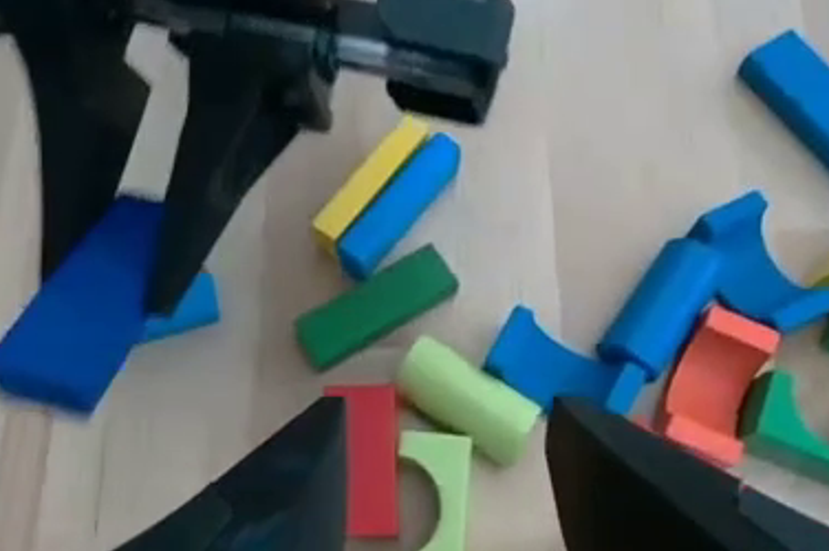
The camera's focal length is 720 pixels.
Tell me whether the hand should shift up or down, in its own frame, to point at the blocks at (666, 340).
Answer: Move down.
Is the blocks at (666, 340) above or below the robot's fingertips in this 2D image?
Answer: In the 2D image, the blocks at (666, 340) is above the robot's fingertips.
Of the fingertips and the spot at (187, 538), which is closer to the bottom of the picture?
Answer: The spot at (187, 538) is nearer the bottom of the picture than the fingertips.
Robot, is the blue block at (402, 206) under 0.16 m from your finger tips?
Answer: No.
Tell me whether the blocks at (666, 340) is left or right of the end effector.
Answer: The answer is right.
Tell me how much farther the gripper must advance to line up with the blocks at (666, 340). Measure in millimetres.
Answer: 179 mm or so.
